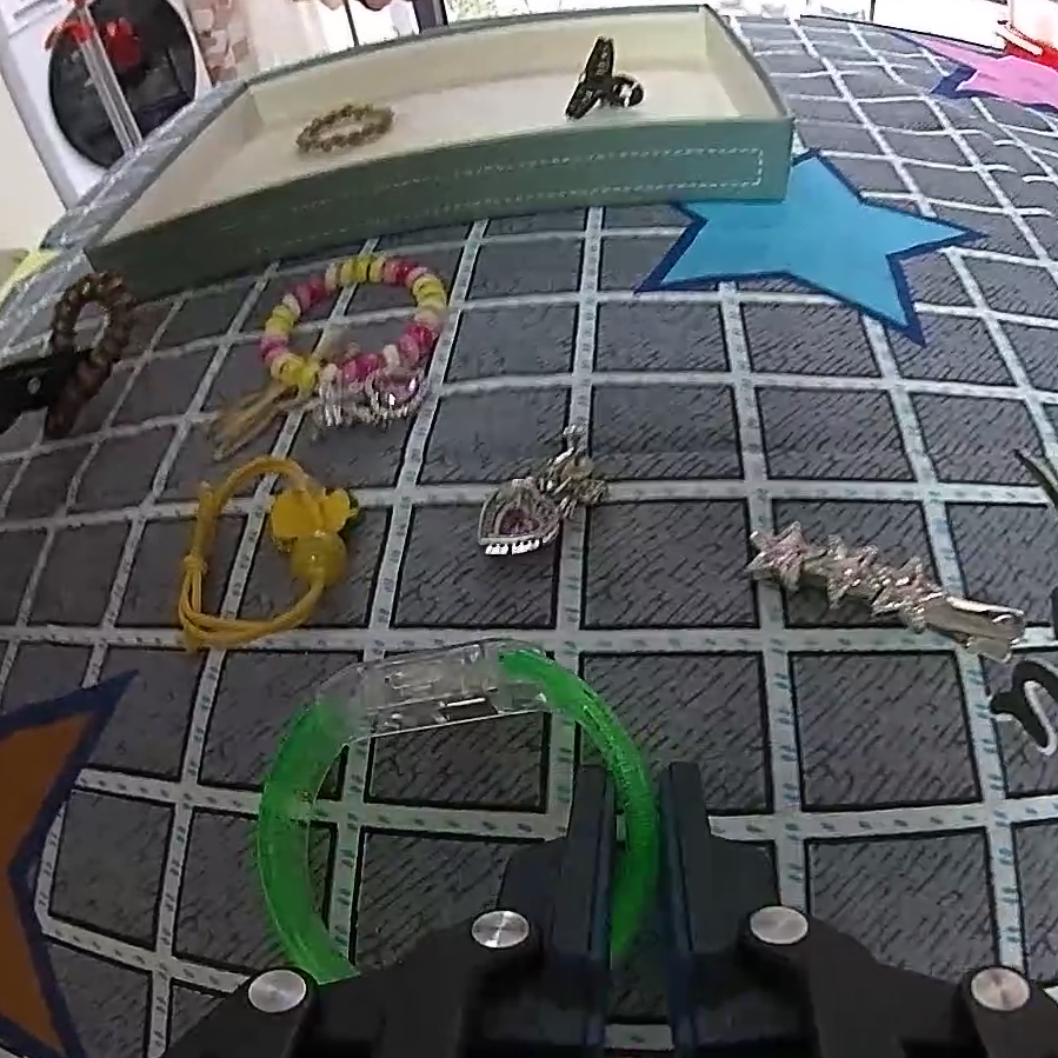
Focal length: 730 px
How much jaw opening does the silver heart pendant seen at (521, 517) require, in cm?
2.0 centimeters
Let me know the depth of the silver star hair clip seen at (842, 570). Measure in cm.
14.8 centimeters
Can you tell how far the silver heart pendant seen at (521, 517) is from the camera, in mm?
165 millimeters
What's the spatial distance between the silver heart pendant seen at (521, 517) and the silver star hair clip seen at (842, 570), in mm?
73 millimeters
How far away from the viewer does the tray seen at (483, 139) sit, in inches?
8.2 inches
